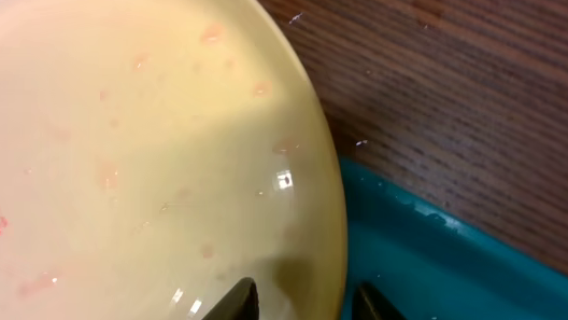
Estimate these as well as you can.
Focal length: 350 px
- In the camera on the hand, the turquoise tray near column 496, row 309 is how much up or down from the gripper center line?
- Down by 1.7 cm.
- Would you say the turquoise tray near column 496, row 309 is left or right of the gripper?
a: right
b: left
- a
